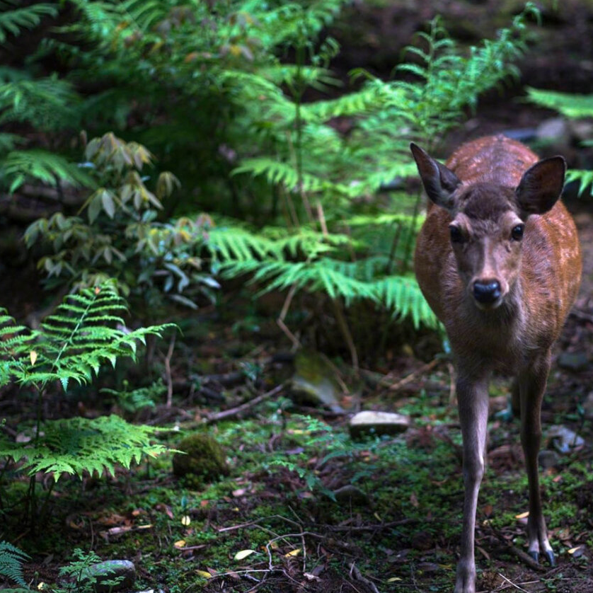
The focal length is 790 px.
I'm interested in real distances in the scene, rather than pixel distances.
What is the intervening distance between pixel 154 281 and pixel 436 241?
2.27 metres

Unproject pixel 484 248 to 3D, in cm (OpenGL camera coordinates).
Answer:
(87, 23, -369)

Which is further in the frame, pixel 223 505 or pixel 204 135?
pixel 204 135

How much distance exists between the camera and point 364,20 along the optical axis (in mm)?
10446

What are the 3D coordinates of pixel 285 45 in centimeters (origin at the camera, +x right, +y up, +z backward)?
(-9, 212, -669)

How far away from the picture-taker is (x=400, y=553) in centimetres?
420

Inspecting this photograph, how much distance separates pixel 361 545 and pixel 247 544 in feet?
1.99

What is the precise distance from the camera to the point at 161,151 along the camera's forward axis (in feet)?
21.8

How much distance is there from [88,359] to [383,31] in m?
7.85

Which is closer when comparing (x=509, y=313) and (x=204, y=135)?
(x=509, y=313)

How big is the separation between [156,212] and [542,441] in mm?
3174

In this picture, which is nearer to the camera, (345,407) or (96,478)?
(96,478)

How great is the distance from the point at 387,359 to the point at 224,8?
10.3 feet

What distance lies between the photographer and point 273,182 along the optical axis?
688 centimetres

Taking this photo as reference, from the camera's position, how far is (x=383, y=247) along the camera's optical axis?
6679 millimetres

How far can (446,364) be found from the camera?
644 centimetres

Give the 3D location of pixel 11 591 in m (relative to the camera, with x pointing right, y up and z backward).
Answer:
(-1.17, -1.21, -3.23)

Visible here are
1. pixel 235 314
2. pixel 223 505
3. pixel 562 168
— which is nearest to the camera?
pixel 562 168

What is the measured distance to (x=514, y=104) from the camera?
33.6ft

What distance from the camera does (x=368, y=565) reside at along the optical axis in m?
4.05

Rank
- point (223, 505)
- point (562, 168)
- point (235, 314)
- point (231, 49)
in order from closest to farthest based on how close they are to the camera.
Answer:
point (562, 168), point (223, 505), point (231, 49), point (235, 314)

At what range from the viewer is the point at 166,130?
644 centimetres

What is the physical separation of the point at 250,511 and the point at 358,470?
0.77 meters
